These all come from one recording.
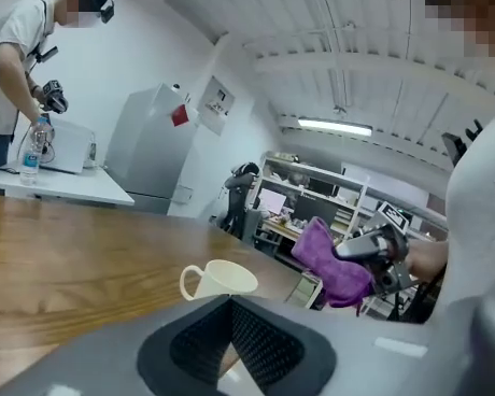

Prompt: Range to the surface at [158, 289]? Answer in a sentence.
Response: Along the camera's viewing axis, the surface at [158, 289] is 24.4 centimetres out.

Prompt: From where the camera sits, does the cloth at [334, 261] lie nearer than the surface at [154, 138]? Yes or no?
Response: yes

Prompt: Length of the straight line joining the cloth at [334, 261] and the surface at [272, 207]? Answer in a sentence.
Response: Between the cloth at [334, 261] and the surface at [272, 207], the distance is 280.5 centimetres.

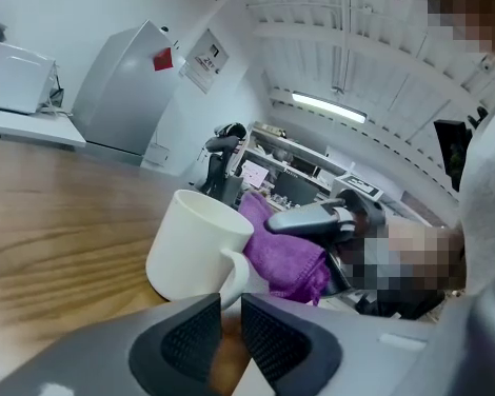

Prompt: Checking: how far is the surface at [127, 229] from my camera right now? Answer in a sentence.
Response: As far as I can tell, the surface at [127, 229] is 18.7 centimetres from the camera.

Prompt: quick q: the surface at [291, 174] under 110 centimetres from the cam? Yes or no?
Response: no

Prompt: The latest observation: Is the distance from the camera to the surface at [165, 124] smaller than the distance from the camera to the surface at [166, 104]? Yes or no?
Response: no

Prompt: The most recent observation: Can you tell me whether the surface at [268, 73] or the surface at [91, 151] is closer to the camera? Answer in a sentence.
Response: Between the surface at [268, 73] and the surface at [91, 151], the one closer to the camera is the surface at [91, 151].

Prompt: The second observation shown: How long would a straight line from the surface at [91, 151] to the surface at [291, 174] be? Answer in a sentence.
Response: The vector from the surface at [91, 151] to the surface at [291, 174] has a length of 250.6 centimetres.

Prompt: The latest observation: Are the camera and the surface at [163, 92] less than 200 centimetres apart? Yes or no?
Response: yes

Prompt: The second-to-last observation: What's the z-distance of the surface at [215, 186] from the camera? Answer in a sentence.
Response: The surface at [215, 186] is at a depth of 244.8 centimetres.

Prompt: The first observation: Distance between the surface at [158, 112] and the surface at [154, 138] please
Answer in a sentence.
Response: Between the surface at [158, 112] and the surface at [154, 138], the distance is 20.3 centimetres.

